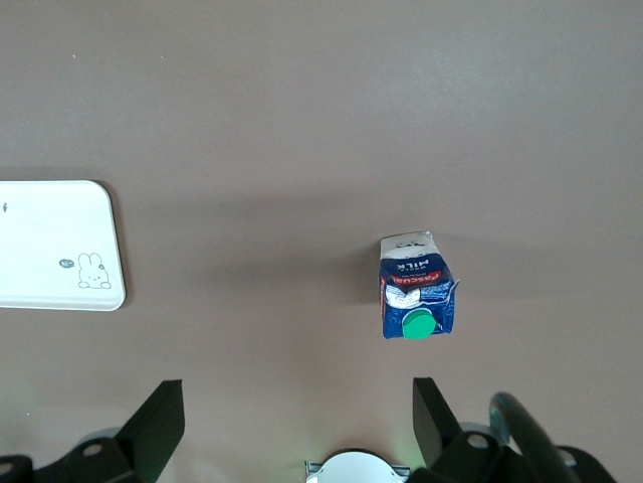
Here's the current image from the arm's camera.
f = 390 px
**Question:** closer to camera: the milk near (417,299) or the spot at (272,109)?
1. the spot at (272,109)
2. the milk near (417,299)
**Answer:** 2

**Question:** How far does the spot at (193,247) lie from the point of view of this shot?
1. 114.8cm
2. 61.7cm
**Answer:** 2

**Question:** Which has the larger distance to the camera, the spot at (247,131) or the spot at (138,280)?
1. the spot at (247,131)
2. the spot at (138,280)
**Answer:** 2

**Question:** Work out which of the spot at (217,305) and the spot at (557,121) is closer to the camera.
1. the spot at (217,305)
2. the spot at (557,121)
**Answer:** 2

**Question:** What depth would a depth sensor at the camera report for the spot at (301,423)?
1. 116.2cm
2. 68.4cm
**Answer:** 2

